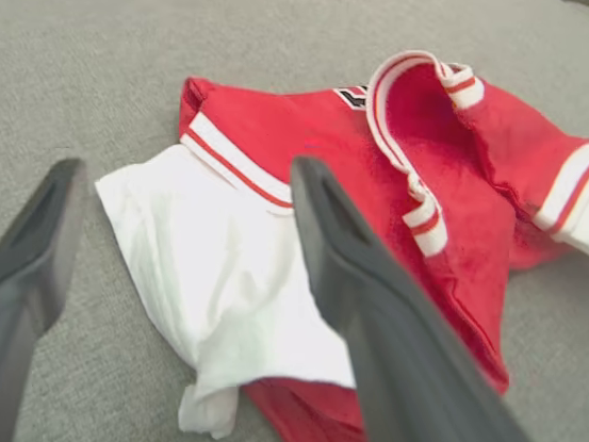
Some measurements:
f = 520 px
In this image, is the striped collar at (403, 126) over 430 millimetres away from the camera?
no

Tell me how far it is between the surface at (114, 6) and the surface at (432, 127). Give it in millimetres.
219 millimetres

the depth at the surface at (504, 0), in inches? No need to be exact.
20 inches

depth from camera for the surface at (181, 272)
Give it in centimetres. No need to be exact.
20 centimetres

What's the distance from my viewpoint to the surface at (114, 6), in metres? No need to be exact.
0.33 metres

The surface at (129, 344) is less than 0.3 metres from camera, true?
yes

